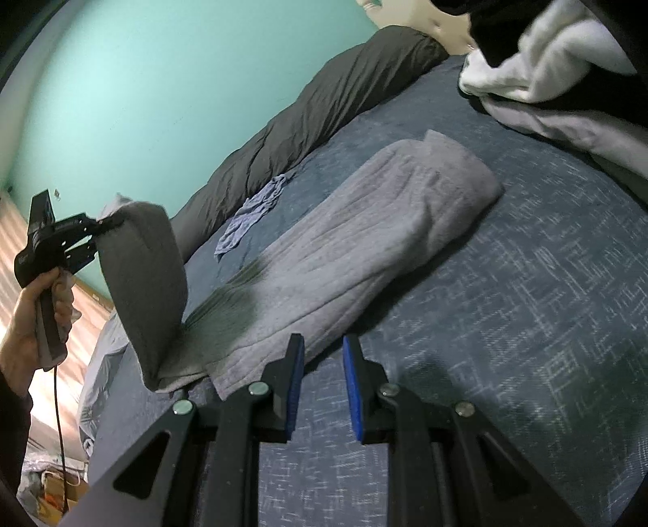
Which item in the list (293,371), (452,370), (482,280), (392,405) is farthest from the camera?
(482,280)

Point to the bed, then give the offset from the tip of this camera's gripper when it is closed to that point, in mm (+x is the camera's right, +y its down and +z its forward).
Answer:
[527,324], offset (120, -9, -19)

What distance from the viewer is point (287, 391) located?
8.0 cm

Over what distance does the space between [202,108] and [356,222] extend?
1.130 m

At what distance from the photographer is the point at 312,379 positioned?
208 mm

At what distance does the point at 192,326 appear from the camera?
0.442 metres

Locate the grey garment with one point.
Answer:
(365, 243)

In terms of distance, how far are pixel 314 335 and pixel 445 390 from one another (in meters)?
0.114

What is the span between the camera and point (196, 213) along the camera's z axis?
92.1 centimetres

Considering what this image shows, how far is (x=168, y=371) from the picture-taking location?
1.168 ft

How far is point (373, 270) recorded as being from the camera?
186mm

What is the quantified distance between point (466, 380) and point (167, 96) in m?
1.438

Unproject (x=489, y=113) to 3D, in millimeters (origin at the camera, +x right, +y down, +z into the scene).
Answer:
(244, -243, 247)

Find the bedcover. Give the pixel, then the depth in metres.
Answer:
(506,284), 0.135 metres

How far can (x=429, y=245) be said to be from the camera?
18.0 centimetres

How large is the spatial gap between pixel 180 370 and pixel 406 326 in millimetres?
360

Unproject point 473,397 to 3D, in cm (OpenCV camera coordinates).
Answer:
(8.5, 6.8, 11.2)

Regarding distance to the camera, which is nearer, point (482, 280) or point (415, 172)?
point (482, 280)

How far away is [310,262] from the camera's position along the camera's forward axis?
0.276 m

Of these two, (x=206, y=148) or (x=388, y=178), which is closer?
(x=388, y=178)
